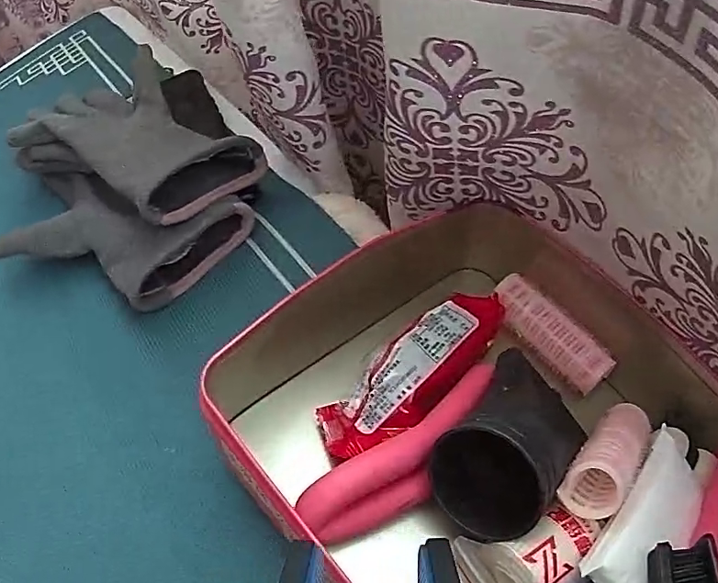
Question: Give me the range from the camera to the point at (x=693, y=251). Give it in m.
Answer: 0.185 m

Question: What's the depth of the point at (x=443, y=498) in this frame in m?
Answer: 0.215 m

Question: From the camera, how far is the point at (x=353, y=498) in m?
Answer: 0.214 m

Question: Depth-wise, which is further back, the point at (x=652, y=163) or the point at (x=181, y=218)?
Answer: the point at (x=181, y=218)

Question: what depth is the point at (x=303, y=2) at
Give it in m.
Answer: 0.292 m

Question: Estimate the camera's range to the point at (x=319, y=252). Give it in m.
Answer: 0.324 m

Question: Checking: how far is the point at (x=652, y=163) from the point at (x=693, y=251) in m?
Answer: 0.036 m

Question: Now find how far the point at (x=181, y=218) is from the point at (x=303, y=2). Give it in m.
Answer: 0.142 m

